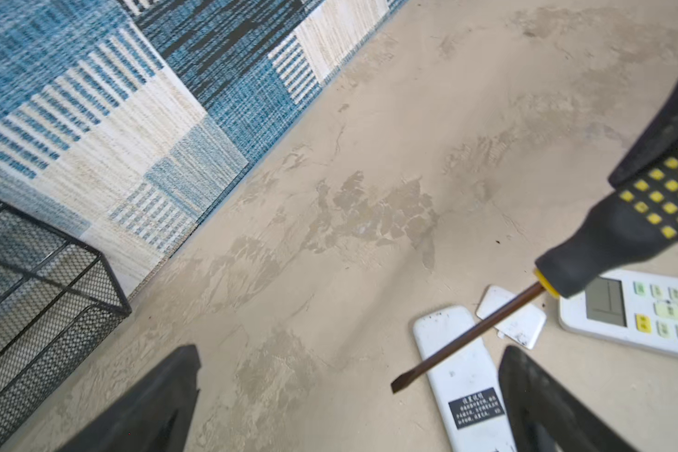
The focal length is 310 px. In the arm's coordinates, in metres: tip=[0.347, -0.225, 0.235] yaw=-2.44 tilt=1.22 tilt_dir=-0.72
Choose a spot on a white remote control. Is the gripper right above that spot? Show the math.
White remote control: at (469, 378)
Spot straight below the gripper: (445, 434)
Error right in the picture ≈ 0.029 m
Error up in the picture ≈ 0.031 m
Picture right, in the arm's axes = (cos(yaw), sin(yaw)) = (cos(-2.44), sin(-2.44)) = (-0.764, -0.645)
Picture up, in the arm's axes = (-sin(yaw), cos(yaw)) = (0.645, -0.764)
Move = error right × picture right + error up × picture up = 0.029 × (-0.764, -0.645) + 0.031 × (0.645, -0.764) = (-0.002, -0.042) m
New position = tip + move = (0.347, -0.225) + (-0.002, -0.042) = (0.345, -0.267) m
Distance to move = √((-0.002)² + (-0.042)²) = 0.042 m
Lined up (within 0.02 m)? 0.042 ≥ 0.02, so no
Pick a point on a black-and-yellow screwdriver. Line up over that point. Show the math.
Black-and-yellow screwdriver: at (668, 191)
Spot straight below the gripper: (445, 434)
Error right in the picture ≈ 0.114 m
Error up in the picture ≈ 0.044 m
Picture right, in the arm's axes = (cos(yaw), sin(yaw)) = (cos(-2.44), sin(-2.44)) = (-0.764, -0.645)
Picture up, in the arm's axes = (-sin(yaw), cos(yaw)) = (0.645, -0.764)
Move = error right × picture right + error up × picture up = 0.114 × (-0.764, -0.645) + 0.044 × (0.645, -0.764) = (-0.059, -0.107) m
New position = tip + move = (0.347, -0.225) + (-0.059, -0.107) = (0.288, -0.332) m
Distance to move = √((-0.059)² + (-0.107)²) = 0.122 m
Lined up before moving (within 0.02 m)? 0.122 ≥ 0.02, so no
